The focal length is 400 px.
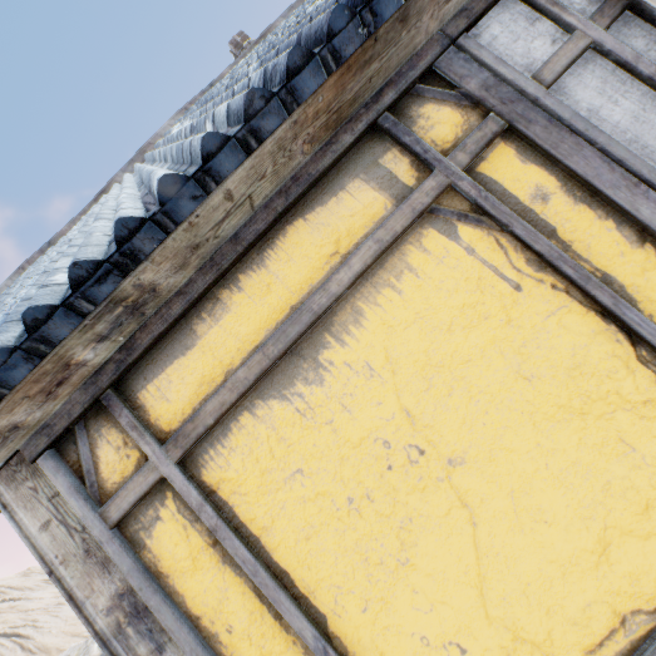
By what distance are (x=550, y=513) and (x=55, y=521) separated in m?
2.05

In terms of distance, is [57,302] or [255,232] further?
[255,232]

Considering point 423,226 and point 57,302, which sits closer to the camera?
point 57,302

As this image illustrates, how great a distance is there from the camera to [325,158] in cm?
181

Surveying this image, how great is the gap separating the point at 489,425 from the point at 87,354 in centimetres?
160

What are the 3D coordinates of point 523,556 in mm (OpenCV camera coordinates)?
(743, 871, 1645)

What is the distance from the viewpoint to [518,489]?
167cm

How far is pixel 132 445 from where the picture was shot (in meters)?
1.74

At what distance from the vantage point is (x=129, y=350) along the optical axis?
5.71 ft

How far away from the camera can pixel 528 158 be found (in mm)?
1820

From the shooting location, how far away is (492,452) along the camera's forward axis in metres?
1.69

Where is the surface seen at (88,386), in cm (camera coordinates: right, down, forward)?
(-107, 26, 173)

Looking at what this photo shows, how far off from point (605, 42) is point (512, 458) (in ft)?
6.14

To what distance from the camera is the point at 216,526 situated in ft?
5.44

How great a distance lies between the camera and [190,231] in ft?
4.50

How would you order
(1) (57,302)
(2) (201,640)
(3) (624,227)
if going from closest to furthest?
(1) (57,302) → (2) (201,640) → (3) (624,227)

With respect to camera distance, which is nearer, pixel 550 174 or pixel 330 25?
pixel 330 25

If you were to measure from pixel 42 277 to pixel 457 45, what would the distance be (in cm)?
225

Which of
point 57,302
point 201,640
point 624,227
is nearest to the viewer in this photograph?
point 57,302

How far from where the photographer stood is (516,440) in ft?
5.55

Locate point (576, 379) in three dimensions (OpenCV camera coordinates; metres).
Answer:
(0.99, 0.20, 1.71)

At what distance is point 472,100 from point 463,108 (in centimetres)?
5

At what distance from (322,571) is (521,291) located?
1.41m
